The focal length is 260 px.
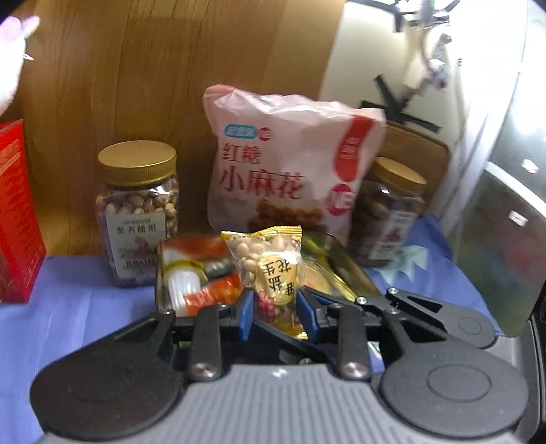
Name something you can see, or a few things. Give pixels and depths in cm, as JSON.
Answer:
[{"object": "gold-lidded nut jar", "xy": [137, 211], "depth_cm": 22.1}, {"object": "pink snack bag", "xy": [290, 171], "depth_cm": 27.9}, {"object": "open dark tin box", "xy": [341, 270], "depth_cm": 28.9}, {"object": "small yellow peanut packet", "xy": [270, 262], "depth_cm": 15.2}]

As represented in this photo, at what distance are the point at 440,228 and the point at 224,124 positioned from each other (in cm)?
51.7

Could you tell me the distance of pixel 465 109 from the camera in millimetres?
415

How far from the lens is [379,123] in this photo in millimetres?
301

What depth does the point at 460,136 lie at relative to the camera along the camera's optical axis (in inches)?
17.80

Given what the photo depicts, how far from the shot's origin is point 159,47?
19.9cm

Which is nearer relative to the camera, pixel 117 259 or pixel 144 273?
pixel 117 259

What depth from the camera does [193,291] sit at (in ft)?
0.774

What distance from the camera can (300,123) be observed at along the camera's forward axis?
0.854ft

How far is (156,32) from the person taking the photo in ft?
0.608

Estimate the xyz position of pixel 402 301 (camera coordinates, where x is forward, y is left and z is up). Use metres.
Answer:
(0.150, -0.082, -0.044)

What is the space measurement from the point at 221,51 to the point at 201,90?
54 millimetres

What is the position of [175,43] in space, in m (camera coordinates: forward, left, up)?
(0.203, 0.115, 0.209)

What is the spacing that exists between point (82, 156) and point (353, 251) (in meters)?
0.422

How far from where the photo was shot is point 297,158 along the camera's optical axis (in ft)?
0.906

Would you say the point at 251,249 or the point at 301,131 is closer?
the point at 251,249

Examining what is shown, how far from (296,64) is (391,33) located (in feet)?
0.590

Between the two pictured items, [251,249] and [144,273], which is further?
[144,273]
